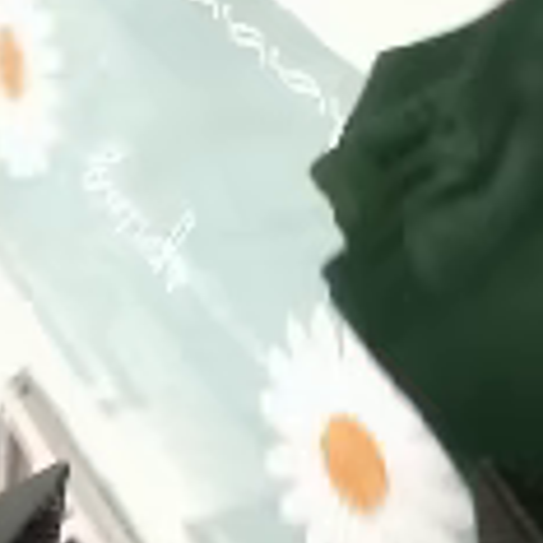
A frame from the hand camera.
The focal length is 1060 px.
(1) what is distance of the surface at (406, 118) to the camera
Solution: Its depth is about 329 millimetres.
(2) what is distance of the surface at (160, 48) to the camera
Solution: Its depth is about 448 millimetres.
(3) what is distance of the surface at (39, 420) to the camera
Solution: Its depth is about 645 millimetres.
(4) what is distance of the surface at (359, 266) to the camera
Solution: Its depth is about 365 millimetres.
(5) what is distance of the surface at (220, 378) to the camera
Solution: Its depth is about 468 millimetres.
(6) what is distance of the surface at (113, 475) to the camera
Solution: Its depth is about 585 millimetres.
